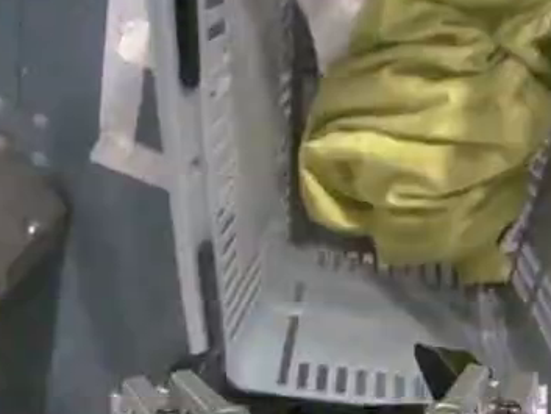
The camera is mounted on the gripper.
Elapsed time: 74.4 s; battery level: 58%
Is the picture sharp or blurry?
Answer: Somewhat blurry and grainy
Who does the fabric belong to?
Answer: The photo can't tell me who owns it.
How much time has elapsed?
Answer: 74.4 s
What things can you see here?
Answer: A slotted grey basket, a yellow-green cloth, metal gripper parts, a brownish object at the left edge
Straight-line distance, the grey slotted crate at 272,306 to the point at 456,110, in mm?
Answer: 249mm.
